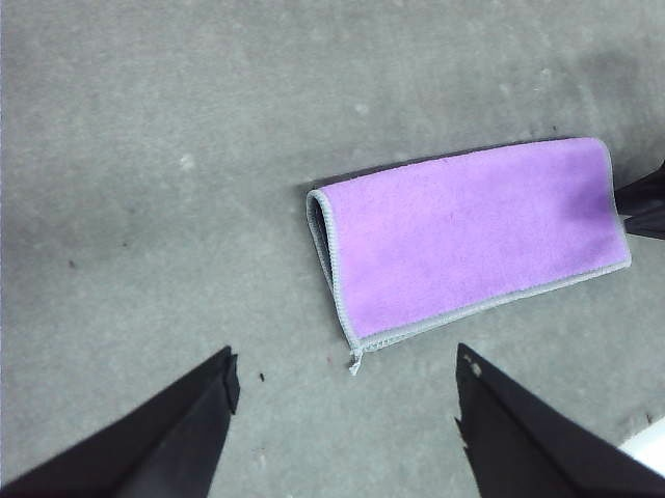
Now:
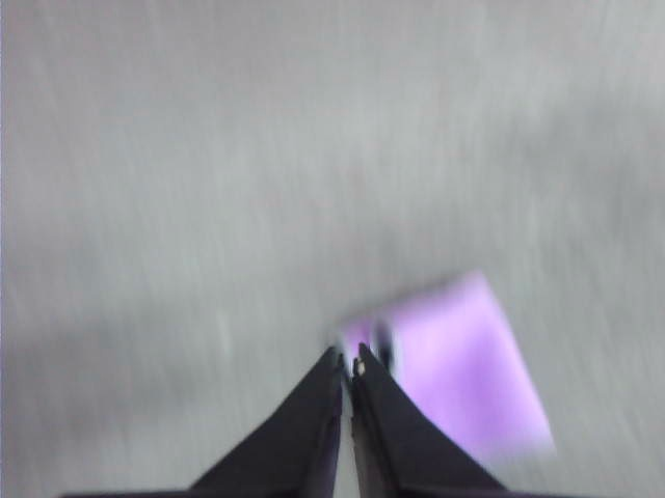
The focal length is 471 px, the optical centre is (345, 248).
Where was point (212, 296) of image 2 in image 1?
[171, 105]
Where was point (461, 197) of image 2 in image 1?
[473, 27]
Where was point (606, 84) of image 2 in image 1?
out of view
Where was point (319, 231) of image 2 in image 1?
[303, 44]
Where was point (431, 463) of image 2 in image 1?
on the gripper
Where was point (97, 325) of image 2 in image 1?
[30, 121]
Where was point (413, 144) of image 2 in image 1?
out of view
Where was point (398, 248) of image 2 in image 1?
[393, 79]
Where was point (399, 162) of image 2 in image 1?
out of view
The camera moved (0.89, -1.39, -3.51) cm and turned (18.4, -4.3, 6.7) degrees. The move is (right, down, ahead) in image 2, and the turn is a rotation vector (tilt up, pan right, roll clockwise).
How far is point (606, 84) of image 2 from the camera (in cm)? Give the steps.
Match in image 1: out of view, so can't triangulate
Estimated depth ≈ 59.2 cm
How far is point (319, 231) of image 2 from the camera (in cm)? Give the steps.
Match in image 1: (303, 44)
Lens distortion: small
With the camera's turn undone = (303, 44) rotated by (-18.4, 4.3, -6.7) degrees = (327, 211)
Disparity in y = 211 - 231 = -20 px
Pixels from centre = 211 - 248 = -37 px
Depth = (focal length · move down - pixels from centre · move ahead) / disparity = (471 · (-1.39) - (-37) · (-3.51)) / (-20) = (-654.69 - 129.87) / (-20) = -784.56 / (-20) = 39.2 cm
